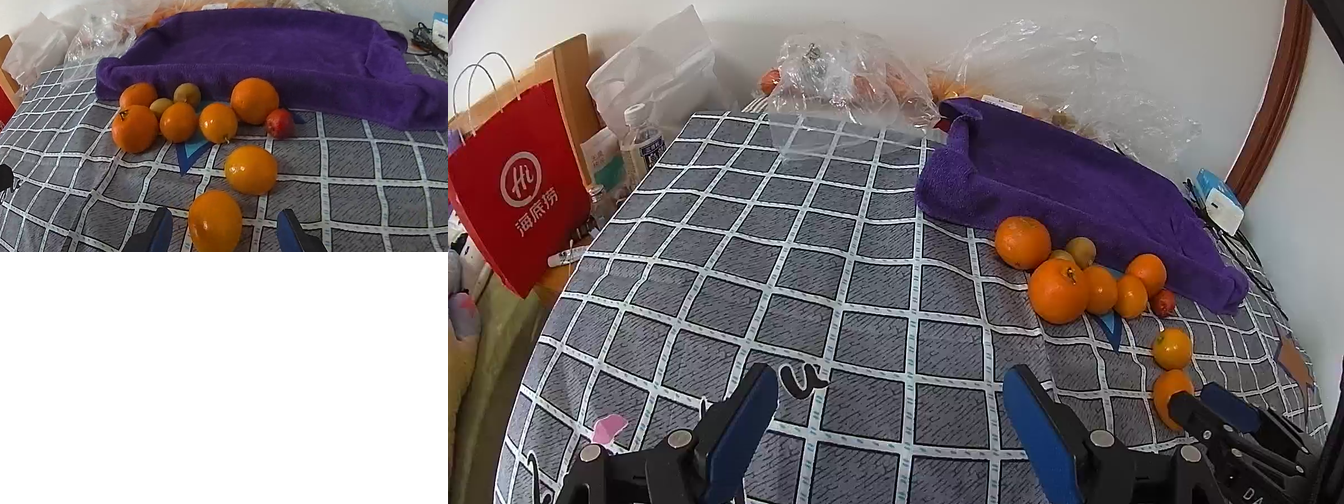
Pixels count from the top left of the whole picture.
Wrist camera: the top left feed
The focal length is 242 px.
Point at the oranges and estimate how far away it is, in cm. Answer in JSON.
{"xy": [215, 231], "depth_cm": 12.4}
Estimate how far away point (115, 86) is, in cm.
25.5
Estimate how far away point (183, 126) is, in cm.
19.1
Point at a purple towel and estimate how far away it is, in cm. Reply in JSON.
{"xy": [273, 57], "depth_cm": 27.1}
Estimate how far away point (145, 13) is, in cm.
37.9
